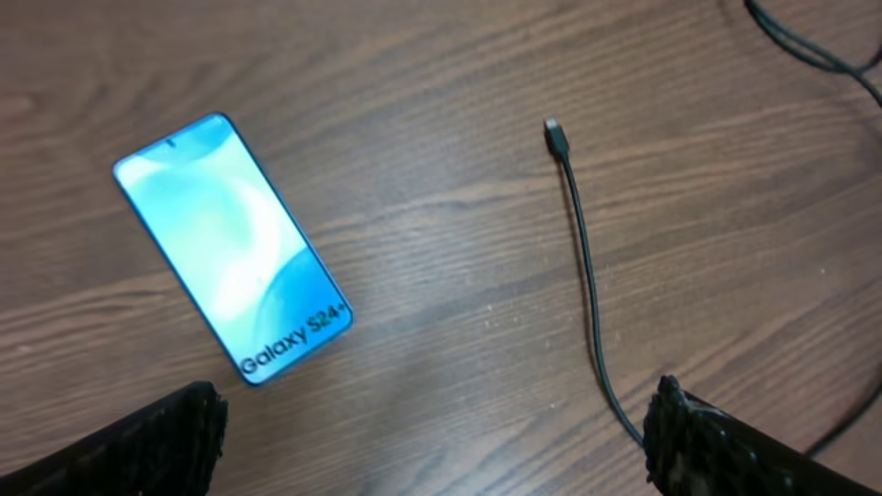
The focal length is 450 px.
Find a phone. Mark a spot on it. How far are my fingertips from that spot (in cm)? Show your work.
Where the fingertips would meet: at (438, 407), depth ≈ 9.5 cm
Phone: at (255, 277), depth ≈ 27.0 cm
Ahead = object depth - fingertip depth = 27.0 - 9.5 = 17.5 cm
Right of the fingertips ≈ -11.2 cm
Down from the fingertips ≈ -1.6 cm
Total distance = √(ahead² + right² + down²) = √(17.5² + (-11.2)² + (-1.6)²) = 20.8 cm
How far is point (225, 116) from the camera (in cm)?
27.8
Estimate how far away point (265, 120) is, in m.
0.291
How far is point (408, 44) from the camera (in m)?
0.317
